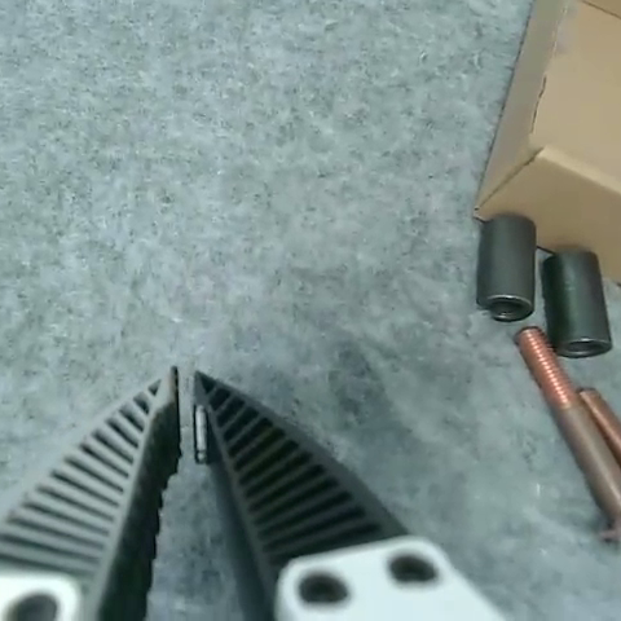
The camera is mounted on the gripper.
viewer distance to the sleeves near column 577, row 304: 19 cm
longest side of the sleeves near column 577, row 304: 4 cm
